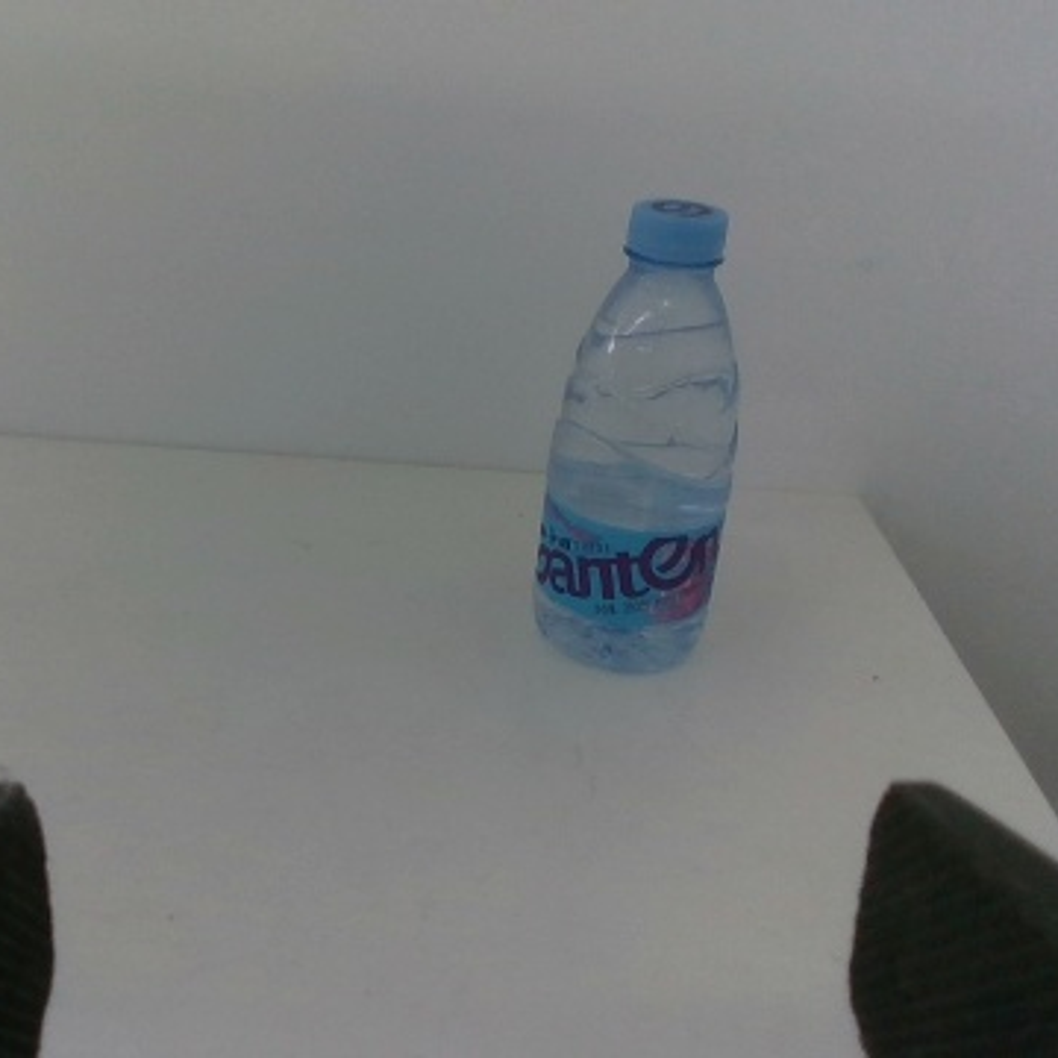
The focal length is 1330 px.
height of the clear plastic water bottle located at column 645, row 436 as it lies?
It stands 16.7 cm high.

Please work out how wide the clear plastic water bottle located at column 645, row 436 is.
I'd say 6.1 cm.

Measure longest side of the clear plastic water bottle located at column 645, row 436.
Roughly 16.7 cm.

